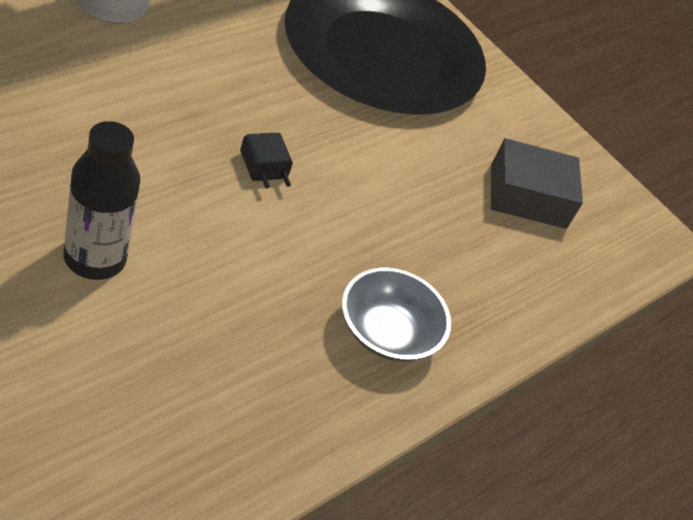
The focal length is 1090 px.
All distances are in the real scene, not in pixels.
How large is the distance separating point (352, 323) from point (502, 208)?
216 millimetres

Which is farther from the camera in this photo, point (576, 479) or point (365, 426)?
point (576, 479)

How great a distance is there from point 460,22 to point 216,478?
59.2cm

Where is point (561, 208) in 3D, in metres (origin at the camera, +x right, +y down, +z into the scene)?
(0.192, -0.046, 0.968)

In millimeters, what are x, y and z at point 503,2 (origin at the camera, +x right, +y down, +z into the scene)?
(401, -656, 2767)

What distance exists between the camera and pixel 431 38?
1111 mm

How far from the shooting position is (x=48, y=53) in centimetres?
95.7

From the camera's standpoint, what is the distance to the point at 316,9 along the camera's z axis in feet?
3.546

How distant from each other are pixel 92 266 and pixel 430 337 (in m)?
0.263

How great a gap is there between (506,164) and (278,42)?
0.841 ft

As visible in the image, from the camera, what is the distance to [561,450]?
191.0cm

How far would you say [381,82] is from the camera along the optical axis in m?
1.046

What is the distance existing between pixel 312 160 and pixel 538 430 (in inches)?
43.59

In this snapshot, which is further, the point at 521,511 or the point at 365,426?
the point at 521,511

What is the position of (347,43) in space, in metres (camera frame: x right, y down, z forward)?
(0.001, -0.213, 1.070)

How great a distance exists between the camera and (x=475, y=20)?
2.685 metres

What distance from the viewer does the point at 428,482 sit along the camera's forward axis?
1797 mm

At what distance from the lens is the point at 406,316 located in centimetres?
86.6

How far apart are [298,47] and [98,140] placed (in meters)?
0.346

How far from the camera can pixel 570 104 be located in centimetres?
256.5
